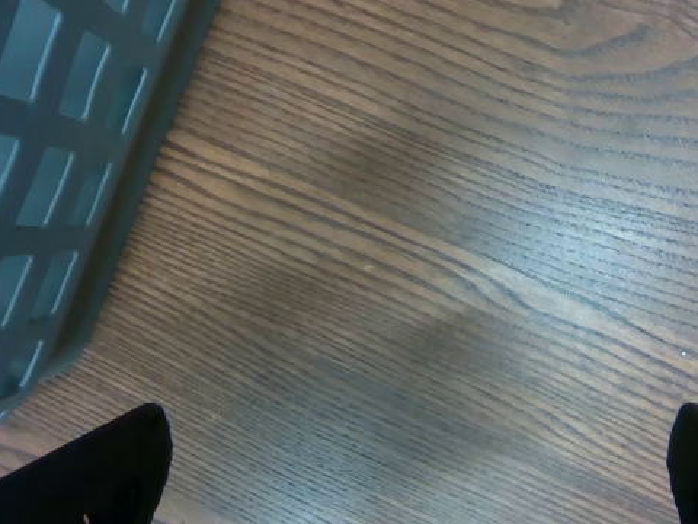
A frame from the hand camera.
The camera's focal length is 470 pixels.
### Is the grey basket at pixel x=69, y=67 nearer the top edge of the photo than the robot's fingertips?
Yes.

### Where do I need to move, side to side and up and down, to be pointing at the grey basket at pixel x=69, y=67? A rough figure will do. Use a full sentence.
The planar move that aligns the end effector with the grey basket is 10 cm left and 6 cm up.

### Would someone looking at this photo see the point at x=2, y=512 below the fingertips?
Yes.

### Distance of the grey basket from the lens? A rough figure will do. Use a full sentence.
The grey basket appears at a camera distance of 14 cm.

